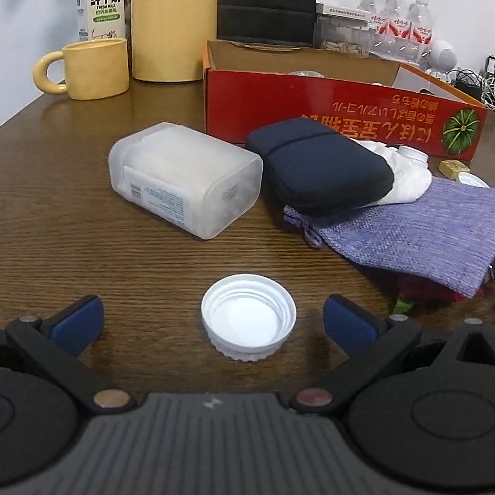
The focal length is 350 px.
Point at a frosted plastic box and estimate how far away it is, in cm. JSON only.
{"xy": [184, 179], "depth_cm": 19.6}
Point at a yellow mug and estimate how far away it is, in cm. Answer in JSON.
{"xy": [91, 67], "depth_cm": 41.6}
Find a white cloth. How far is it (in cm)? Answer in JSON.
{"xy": [409, 176], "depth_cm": 20.3}
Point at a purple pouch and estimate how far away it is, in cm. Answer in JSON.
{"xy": [425, 234], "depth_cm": 16.2}
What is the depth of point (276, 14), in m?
0.565
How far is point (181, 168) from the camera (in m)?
0.201
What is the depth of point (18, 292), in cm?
16.5
